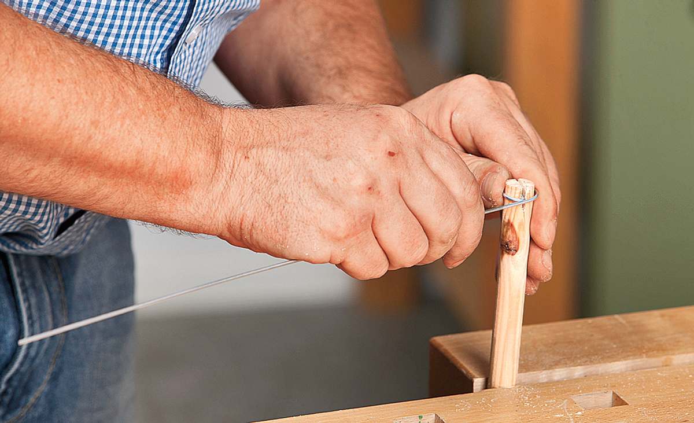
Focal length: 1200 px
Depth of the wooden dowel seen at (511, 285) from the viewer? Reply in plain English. The distance between the lens and the wooden dowel seen at (511, 285) is 59 cm.
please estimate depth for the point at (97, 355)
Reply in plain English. In this image, the depth of the point at (97, 355) is roughly 73 cm.
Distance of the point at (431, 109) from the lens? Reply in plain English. From where the picture was taken, the point at (431, 109) is about 64 cm away.
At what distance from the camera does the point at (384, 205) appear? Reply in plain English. From the viewpoint of this photo, the point at (384, 205) is 55 cm away.
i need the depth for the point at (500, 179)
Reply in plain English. The range from the camera to the point at (500, 179) is 58 cm.
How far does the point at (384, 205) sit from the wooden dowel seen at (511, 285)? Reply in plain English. The direct distance between the wooden dowel seen at (511, 285) and the point at (384, 205) works out to 9 cm.
